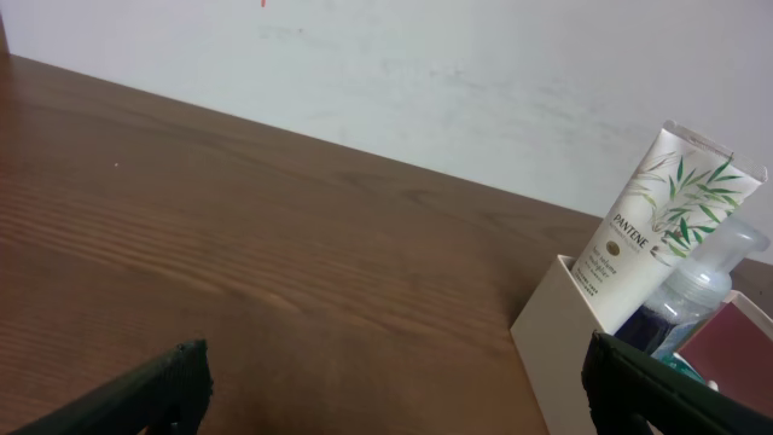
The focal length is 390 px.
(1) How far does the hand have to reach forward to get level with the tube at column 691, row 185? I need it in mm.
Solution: about 147 mm
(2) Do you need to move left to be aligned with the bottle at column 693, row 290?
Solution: no
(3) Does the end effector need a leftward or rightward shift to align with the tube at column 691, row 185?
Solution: right
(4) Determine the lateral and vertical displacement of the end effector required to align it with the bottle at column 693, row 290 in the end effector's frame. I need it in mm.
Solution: right by 216 mm and down by 95 mm
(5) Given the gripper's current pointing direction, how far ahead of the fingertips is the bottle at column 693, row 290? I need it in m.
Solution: about 0.155 m
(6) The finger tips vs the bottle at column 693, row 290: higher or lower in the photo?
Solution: lower
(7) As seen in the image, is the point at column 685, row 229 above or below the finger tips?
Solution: above
